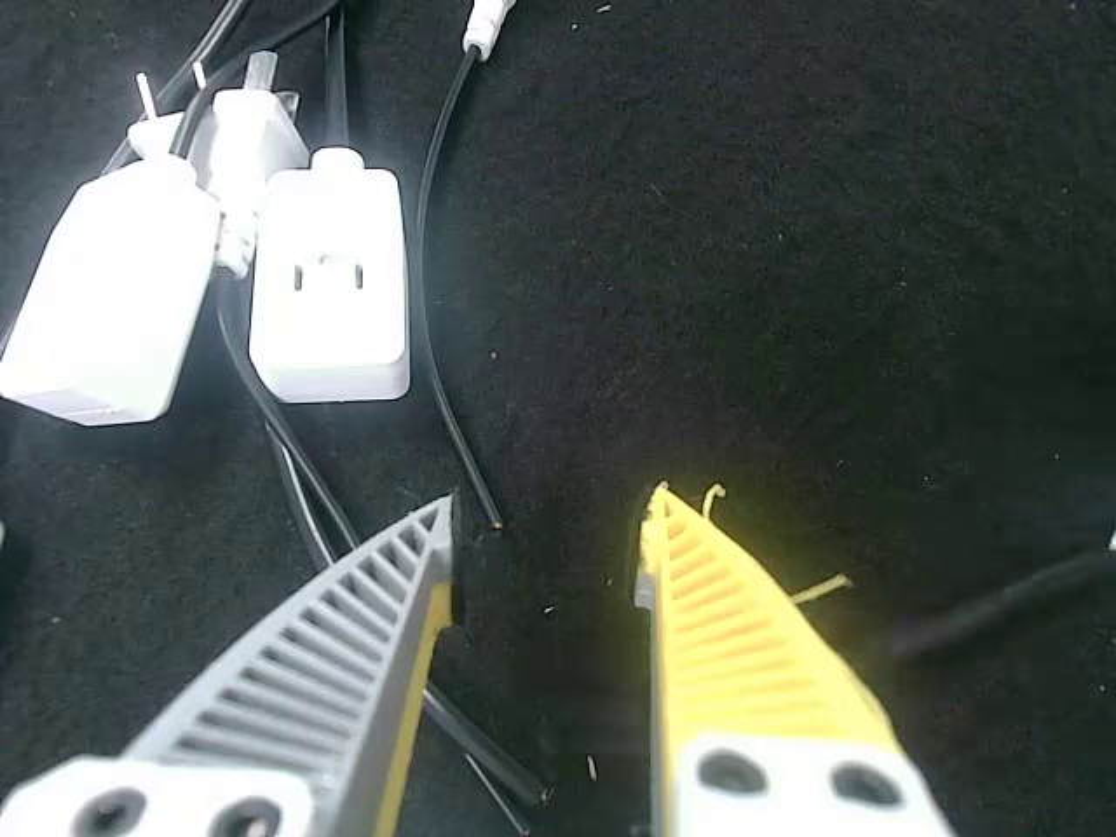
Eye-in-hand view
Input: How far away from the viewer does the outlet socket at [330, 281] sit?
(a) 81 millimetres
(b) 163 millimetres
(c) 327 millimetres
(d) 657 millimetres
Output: b
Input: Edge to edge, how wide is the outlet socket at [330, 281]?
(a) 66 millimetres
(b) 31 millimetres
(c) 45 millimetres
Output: b
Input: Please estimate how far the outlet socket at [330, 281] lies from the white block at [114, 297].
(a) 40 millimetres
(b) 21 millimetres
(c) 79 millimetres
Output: a
